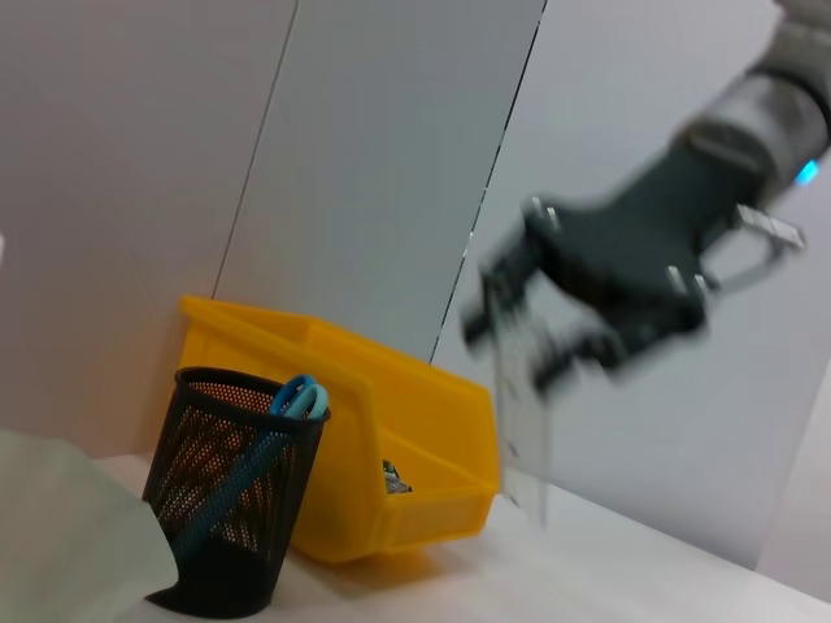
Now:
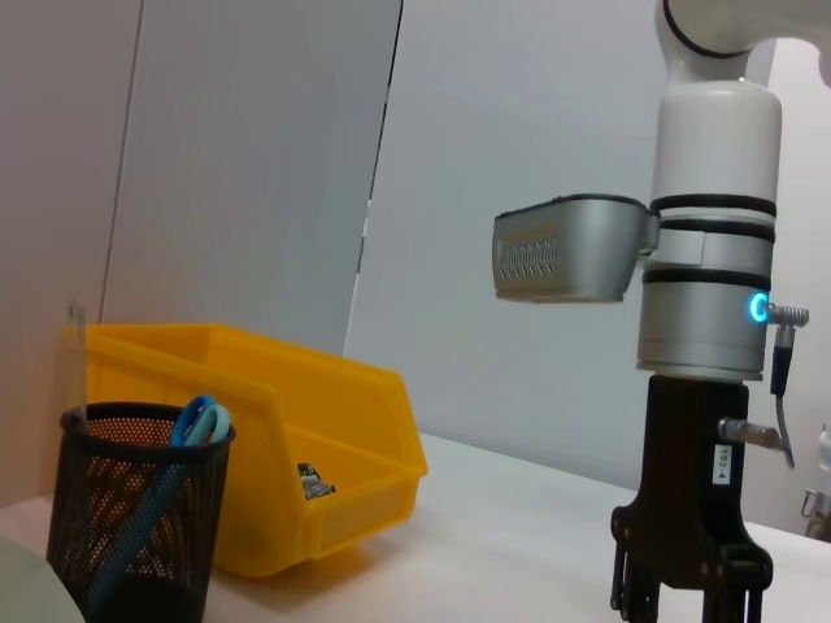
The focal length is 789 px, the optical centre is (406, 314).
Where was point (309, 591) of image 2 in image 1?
[375, 585]
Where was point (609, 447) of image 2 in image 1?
[687, 503]
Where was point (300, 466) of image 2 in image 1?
[383, 462]
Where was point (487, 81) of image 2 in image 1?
[609, 119]
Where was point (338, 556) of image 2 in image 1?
[404, 558]
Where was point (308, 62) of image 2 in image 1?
[437, 81]
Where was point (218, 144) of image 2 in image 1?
[344, 147]
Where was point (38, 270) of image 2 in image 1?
[167, 240]
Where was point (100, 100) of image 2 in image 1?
[246, 90]
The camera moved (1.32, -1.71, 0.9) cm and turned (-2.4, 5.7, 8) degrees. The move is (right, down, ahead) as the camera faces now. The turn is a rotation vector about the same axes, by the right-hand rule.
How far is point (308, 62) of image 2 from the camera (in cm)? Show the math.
Match in image 1: (437, 81)
Lens distortion: small
Corrected for the turn = (437, 81) rotated by (2.4, -5.7, -8) degrees = (323, 47)
Shift in x = 323 - 308 = 15 px
Pixels from centre = 323 - 406 = -83 px
Depth = (focal length * move right - pixels from centre * move ahead) / shift = (789 * 1.32 - (-83) * 0.9) / 15 = (1041.48 - (-74.7)) / 15 = 1116.18 / 15 = 74.4 cm
